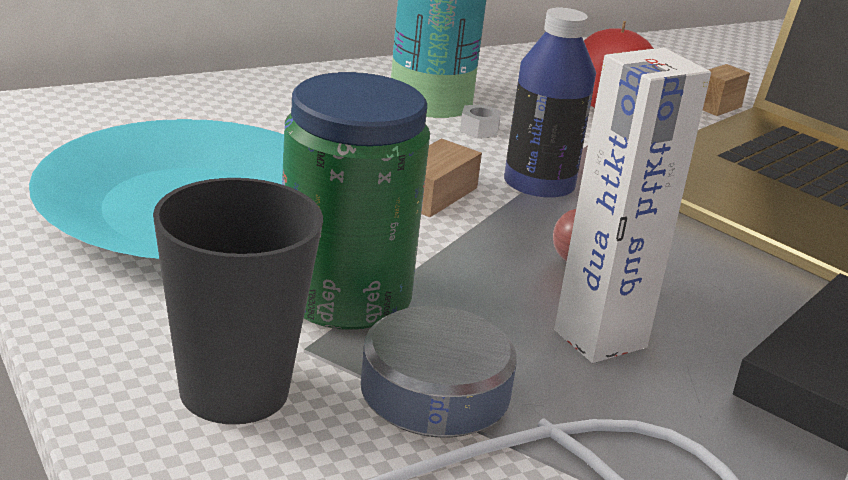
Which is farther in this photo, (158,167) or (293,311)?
(158,167)

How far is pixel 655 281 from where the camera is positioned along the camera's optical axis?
696mm

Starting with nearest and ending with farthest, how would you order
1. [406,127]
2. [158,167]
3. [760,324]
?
[406,127]
[760,324]
[158,167]

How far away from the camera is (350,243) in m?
0.672

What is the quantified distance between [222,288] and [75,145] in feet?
1.093

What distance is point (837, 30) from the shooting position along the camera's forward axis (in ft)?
3.360

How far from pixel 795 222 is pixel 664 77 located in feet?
1.000

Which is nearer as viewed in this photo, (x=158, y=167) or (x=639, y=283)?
(x=639, y=283)

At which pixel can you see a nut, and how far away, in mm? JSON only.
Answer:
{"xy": [480, 121], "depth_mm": 979}

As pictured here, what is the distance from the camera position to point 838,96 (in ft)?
3.374

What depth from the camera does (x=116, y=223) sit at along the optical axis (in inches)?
31.11

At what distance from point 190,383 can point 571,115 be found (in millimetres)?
382

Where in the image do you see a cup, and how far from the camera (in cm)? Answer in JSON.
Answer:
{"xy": [236, 294], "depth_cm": 57.0}

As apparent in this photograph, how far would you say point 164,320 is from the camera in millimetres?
701

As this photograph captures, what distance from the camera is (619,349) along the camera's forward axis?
27.90 inches

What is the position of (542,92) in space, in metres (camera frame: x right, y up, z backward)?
(0.087, 0.109, -0.857)

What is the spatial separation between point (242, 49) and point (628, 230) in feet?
1.851

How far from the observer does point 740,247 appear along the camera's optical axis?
85.5cm

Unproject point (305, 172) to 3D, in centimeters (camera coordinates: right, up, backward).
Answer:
(-6.7, 3.8, -66.0)
